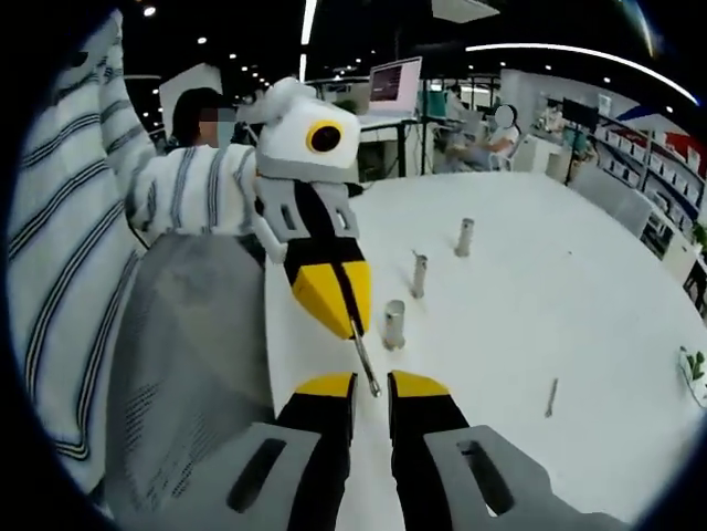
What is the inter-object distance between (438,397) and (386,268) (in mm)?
286

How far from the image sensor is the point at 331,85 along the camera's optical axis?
4.059 m

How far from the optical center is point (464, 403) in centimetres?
19.1

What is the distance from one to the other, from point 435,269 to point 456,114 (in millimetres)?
3302

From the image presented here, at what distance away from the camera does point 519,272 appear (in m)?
0.327

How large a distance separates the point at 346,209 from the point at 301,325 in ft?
0.550

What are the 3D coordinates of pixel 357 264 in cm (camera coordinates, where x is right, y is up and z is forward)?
(-0.6, 0.3, 15.3)

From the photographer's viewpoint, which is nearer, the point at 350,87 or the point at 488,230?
the point at 488,230

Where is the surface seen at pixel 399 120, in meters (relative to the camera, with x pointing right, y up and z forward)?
(0.106, 0.477, 0.634)

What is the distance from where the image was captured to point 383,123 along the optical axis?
63.2cm

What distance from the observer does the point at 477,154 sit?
1863 mm

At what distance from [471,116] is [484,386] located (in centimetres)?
328.8

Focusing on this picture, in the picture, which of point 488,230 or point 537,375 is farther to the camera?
point 488,230

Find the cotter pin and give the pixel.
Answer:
[365,355]

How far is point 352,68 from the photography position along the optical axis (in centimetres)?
384.2

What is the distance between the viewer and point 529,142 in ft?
7.636

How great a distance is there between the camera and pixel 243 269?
33.1cm

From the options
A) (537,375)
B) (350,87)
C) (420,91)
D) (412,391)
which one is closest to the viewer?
(412,391)
